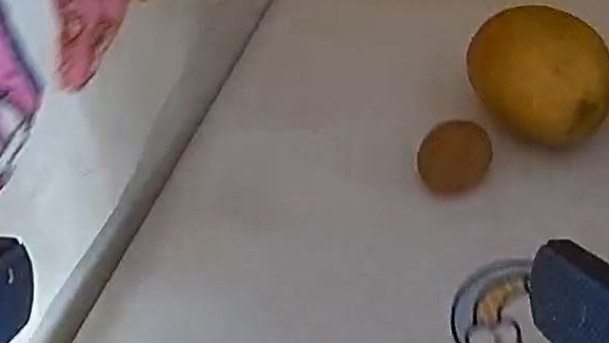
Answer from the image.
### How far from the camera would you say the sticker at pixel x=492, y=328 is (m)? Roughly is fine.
Roughly 0.23 m from the viewpoint.

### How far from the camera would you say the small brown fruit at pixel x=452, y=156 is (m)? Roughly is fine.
Roughly 0.28 m from the viewpoint.

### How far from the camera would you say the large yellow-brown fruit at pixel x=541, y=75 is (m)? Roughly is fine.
Roughly 0.27 m from the viewpoint.

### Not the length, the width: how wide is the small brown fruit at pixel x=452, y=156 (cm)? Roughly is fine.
About 3 cm.

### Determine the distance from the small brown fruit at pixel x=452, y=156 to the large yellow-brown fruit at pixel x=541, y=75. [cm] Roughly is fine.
About 4 cm, straight-line.

